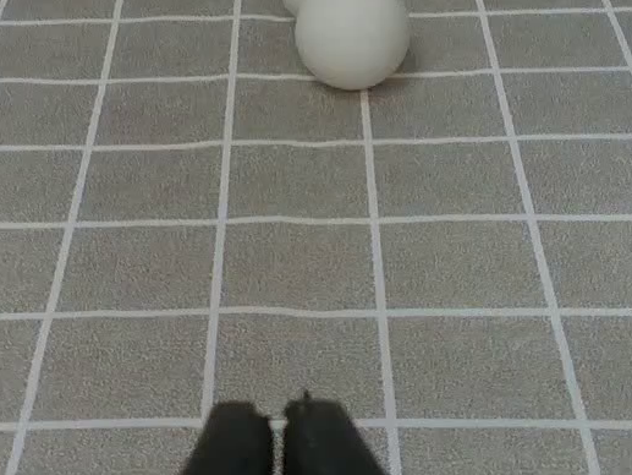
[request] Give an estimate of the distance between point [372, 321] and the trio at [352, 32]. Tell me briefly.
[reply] Around 11.9 centimetres, point to point.
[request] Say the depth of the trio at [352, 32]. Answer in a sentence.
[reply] The depth is 38.7 centimetres.
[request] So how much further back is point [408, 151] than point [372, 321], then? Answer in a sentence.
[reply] It's 5.7 centimetres deeper.
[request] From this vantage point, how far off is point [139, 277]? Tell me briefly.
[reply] Close to 32.7 centimetres.
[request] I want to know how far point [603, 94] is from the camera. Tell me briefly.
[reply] Estimated at 40.1 centimetres.
